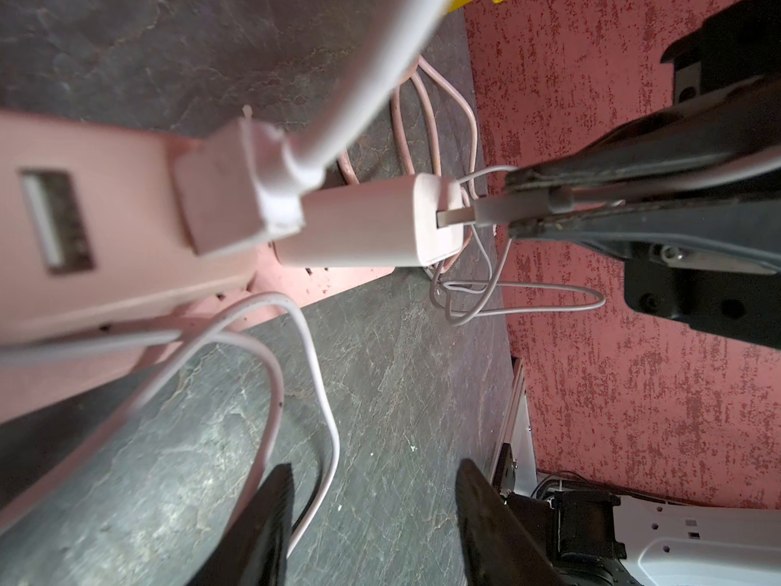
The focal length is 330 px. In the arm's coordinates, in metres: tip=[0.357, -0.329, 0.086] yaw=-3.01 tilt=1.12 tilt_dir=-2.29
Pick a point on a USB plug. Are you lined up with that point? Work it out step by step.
USB plug: at (497, 210)
Where the gripper would land if lowered vertically: (225, 440)
Error right in the image: about 0.009 m
Error up in the image: about 0.071 m
Image right, in the arm's axes = (cos(yaw), sin(yaw)) = (cos(-3.01), sin(-3.01)) = (-0.991, -0.131)
Image up, in the arm's axes = (-sin(yaw), cos(yaw)) = (0.131, -0.991)
Move = error right * image right + error up * image up = 0.009 * (-0.991, -0.131) + 0.071 * (0.131, -0.991) = (0.000, -0.072) m
Goal = tip + move = (0.357, -0.329) + (0.000, -0.072) = (0.357, -0.401) m
Length of the move = sqrt(0.000^2 + (-0.072)^2) = 0.072 m
Lined up (within 0.02 m)? 0.072 >= 0.02, so no
